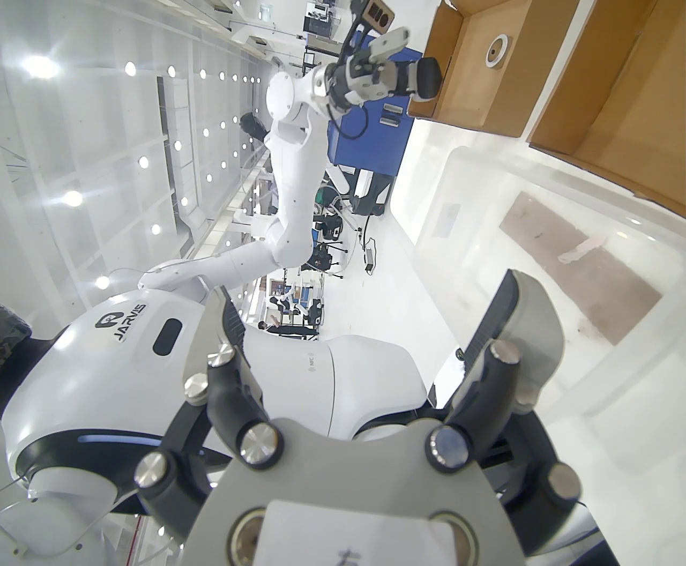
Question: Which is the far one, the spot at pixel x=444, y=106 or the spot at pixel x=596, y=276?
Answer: The spot at pixel x=444, y=106 is the farther one.

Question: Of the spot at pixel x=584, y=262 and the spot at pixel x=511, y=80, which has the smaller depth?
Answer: The spot at pixel x=584, y=262, it seems.

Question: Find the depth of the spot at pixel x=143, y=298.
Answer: Looks like 38.3 cm.

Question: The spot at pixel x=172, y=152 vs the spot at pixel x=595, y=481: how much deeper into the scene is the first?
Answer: 464.6 cm.

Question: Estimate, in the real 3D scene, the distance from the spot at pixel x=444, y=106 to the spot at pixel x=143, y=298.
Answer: I'd say 68.5 cm.

